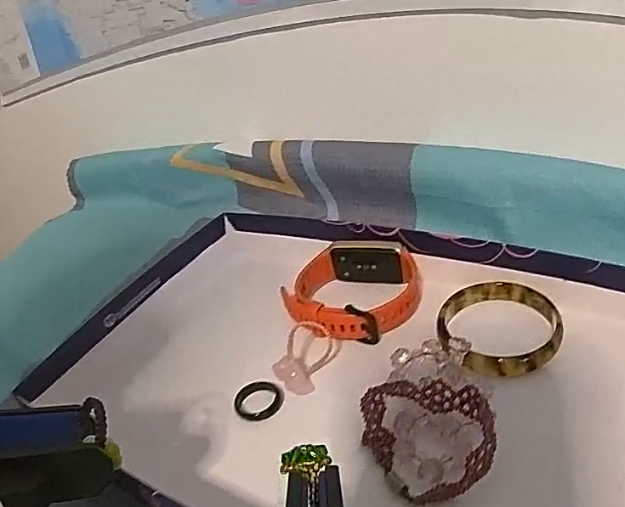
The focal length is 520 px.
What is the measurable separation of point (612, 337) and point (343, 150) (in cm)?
23.1

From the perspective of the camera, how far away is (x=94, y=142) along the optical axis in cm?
57.7

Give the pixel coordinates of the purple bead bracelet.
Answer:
(428, 442)

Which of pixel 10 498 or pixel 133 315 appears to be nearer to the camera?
pixel 10 498

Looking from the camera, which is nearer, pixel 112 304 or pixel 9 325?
pixel 112 304

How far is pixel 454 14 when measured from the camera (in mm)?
296

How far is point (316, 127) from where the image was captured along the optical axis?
402mm

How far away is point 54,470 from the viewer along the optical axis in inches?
5.11

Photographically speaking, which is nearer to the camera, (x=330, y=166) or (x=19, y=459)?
(x=19, y=459)

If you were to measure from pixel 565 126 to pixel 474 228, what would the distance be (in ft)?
0.30

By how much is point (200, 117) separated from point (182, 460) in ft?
1.10

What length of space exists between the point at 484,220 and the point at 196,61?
0.28 meters

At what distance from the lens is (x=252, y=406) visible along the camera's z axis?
0.23 m

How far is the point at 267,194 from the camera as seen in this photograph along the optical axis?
0.44m

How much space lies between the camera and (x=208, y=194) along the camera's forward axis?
0.47 m

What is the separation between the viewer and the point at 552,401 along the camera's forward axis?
0.20 meters

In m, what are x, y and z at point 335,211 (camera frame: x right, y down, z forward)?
(0.018, -0.033, 0.405)

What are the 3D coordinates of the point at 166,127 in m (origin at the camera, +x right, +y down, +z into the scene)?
(-0.143, -0.129, 0.497)
